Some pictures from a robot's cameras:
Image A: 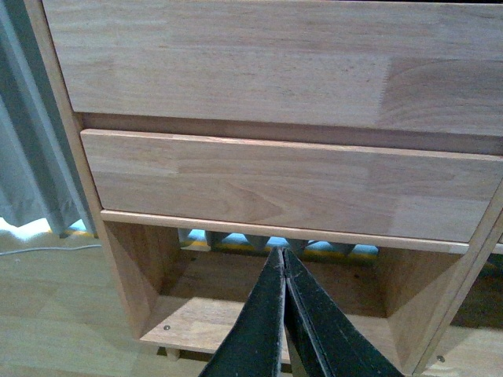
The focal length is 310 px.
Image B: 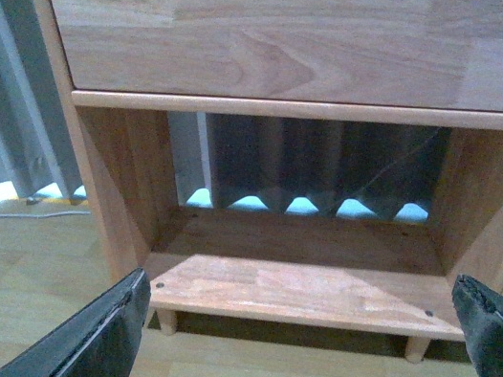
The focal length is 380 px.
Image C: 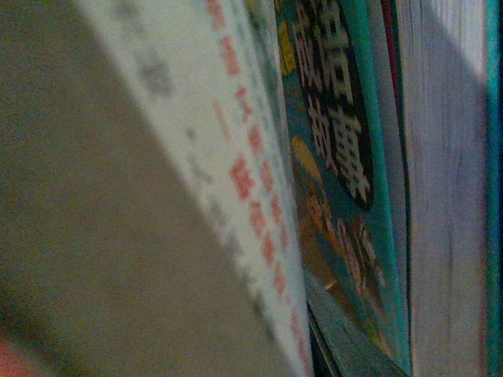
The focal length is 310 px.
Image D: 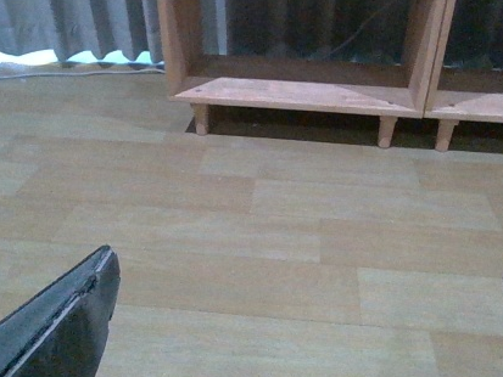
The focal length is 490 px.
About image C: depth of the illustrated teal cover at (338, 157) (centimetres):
13.1
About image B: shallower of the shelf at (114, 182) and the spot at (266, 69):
spot at (266, 69)
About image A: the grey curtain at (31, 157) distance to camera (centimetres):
93.3
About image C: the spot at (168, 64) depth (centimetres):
4.8
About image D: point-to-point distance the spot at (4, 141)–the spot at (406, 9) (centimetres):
110.4
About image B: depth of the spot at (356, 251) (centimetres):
74.3
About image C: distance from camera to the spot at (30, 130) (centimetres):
4.2
